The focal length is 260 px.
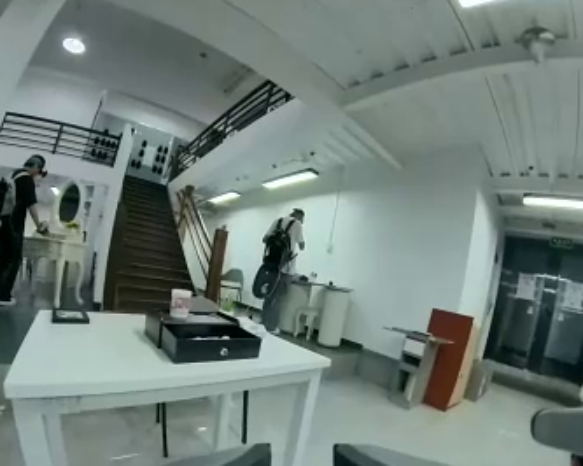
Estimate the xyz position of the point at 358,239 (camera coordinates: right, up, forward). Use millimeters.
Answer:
(908, -63, 3620)

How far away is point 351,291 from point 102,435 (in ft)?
9.538

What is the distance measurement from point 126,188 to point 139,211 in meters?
1.054

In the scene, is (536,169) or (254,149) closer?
(536,169)

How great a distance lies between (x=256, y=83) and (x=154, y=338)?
718.8 centimetres

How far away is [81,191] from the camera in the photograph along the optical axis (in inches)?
122.88

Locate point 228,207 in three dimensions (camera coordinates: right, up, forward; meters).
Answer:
(-1.573, 0.666, 6.791)

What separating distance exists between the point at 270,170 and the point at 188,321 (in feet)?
14.472

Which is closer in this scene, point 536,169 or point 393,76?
point 393,76

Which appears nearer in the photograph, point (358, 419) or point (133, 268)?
point (358, 419)

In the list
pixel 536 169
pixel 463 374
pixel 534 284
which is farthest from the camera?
pixel 534 284

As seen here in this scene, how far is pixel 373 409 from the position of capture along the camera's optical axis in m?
1.950

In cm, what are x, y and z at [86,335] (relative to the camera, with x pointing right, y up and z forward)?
(-55.3, -23.4, 57.4)

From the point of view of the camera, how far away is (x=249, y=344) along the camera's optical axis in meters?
0.640

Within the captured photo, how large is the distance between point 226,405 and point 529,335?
5.303 m

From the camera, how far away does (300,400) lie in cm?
74.0

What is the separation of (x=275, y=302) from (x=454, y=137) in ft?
9.496

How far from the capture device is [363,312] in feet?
10.463

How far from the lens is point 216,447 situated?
1.020 metres

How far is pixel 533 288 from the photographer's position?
12.252ft

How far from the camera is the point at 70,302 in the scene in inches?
107.03

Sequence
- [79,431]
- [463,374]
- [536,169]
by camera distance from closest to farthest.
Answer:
1. [79,431]
2. [463,374]
3. [536,169]

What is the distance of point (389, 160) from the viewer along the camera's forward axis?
328.6 centimetres
